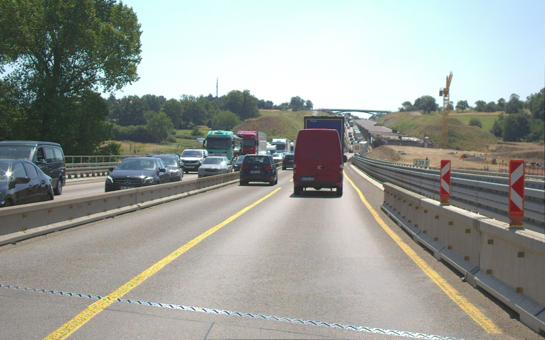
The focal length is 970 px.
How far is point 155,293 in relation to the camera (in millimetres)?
10662

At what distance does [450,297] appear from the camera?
10.8 meters

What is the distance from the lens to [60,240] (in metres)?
17.1

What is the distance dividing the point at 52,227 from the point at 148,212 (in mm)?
7941

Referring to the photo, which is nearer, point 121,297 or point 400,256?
point 121,297

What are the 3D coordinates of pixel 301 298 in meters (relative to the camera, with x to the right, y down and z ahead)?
(0.33, 1.42, 10.49)

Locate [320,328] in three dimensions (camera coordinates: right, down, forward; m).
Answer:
(0.44, 1.43, 8.64)

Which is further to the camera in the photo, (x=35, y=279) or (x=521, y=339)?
(x=35, y=279)

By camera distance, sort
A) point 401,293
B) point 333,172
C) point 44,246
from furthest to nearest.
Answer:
point 333,172, point 44,246, point 401,293

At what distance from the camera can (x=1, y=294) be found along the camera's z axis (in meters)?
10.3

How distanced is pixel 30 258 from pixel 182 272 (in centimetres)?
271

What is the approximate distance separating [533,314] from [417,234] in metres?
9.95

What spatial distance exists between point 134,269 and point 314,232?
7496 mm

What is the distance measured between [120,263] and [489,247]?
511cm

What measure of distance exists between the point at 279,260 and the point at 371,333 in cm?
574

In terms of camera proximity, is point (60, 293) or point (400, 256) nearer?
point (60, 293)

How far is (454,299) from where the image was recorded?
10647mm

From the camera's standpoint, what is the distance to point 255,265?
44.7 ft

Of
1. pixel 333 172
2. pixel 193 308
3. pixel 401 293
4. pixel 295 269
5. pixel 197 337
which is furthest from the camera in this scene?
pixel 333 172

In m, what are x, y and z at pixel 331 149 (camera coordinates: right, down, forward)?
(2.35, -0.64, 37.32)

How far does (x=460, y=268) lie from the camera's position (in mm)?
13048

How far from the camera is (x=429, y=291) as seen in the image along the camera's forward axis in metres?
11.3

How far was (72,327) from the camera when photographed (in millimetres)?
8559
